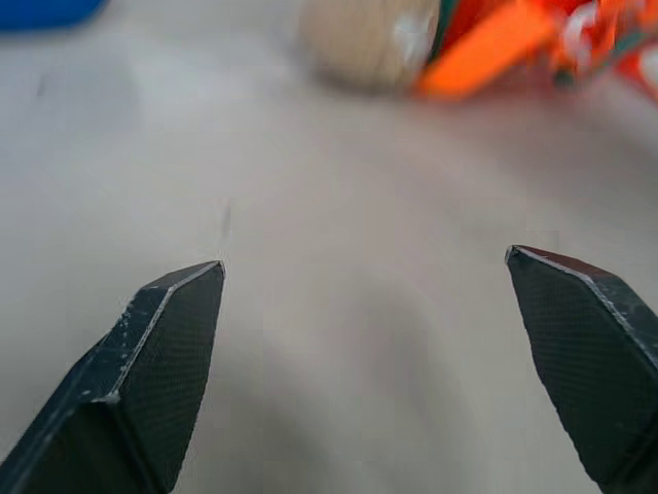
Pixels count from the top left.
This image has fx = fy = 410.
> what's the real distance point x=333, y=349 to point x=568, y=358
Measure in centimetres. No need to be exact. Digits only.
7
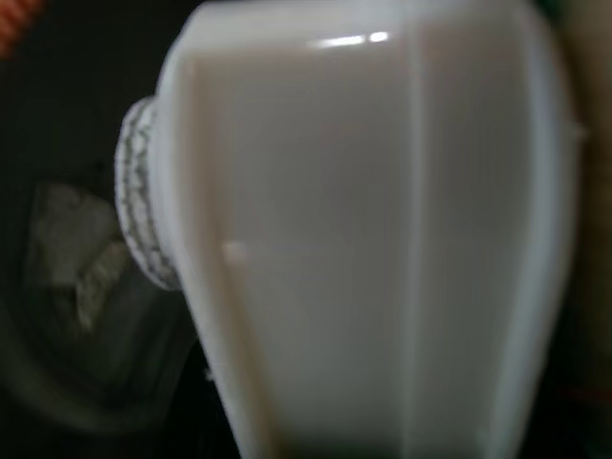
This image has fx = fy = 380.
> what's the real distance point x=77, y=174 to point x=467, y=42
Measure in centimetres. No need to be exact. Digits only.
8
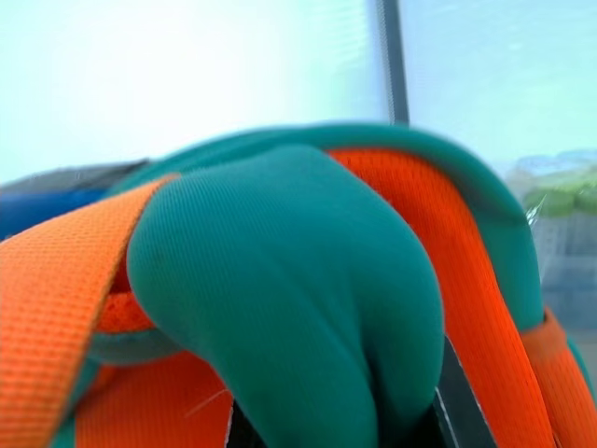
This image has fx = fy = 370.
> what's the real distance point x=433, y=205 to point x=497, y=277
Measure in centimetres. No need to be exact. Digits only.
3
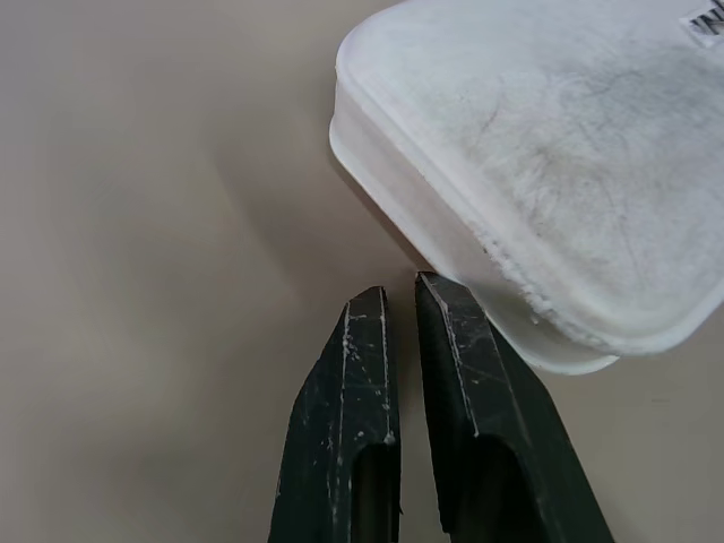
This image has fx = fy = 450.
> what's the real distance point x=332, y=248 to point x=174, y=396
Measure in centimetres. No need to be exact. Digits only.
5
